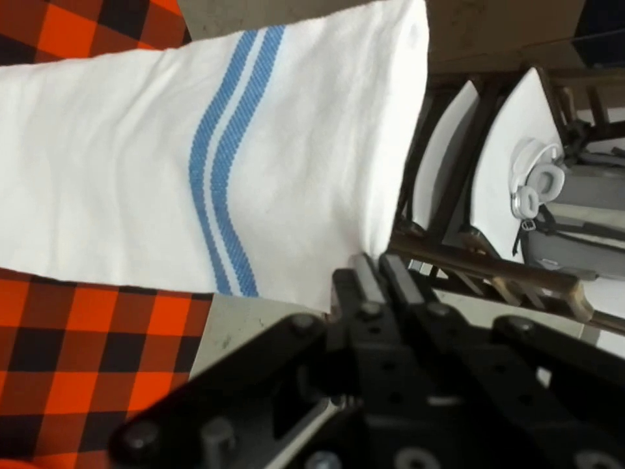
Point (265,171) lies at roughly 183 mm from the camera.
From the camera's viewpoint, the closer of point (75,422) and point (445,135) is point (75,422).
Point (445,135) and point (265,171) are 1035 mm apart.
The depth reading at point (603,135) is 1343 mm.
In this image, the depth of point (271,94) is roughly 183 mm.
